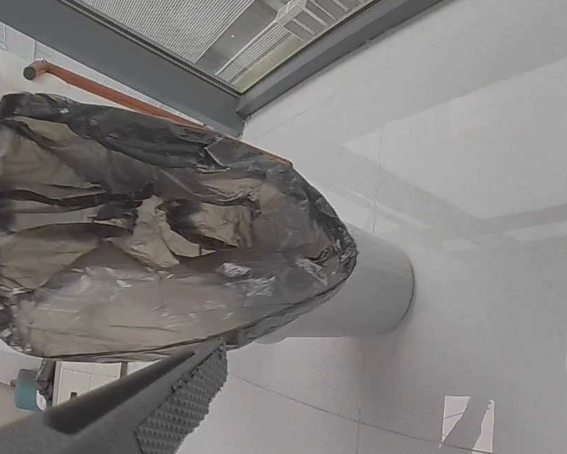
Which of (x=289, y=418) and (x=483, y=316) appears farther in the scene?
(x=289, y=418)

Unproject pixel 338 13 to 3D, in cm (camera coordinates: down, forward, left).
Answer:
(-60.3, 92.0, -13.0)

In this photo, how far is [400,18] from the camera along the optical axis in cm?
77.5

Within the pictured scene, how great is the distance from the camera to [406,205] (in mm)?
632

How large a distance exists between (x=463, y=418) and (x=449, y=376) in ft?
0.212

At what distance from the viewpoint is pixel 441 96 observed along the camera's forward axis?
620mm

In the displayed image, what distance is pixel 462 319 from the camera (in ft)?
1.597

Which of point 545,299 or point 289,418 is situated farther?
point 289,418

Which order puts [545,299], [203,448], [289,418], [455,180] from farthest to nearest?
[203,448]
[289,418]
[455,180]
[545,299]

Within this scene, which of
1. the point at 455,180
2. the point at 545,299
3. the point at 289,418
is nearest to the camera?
the point at 545,299

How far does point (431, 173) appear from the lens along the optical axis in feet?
1.969

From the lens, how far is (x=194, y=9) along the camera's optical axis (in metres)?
1.022

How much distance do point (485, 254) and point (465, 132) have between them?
0.224m

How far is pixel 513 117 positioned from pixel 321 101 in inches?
23.46

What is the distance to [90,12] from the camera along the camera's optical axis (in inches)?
41.89

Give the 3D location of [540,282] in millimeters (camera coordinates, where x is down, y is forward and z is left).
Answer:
(85, 397, -328)

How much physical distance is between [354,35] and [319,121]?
252 mm

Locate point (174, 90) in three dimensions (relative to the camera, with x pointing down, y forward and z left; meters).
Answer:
(-0.468, 1.262, 0.404)

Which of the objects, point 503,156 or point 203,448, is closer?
point 503,156

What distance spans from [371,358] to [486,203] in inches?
13.07

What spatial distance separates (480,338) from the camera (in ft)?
1.491

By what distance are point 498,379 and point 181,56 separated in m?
1.319

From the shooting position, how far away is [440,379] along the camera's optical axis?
49.2 cm
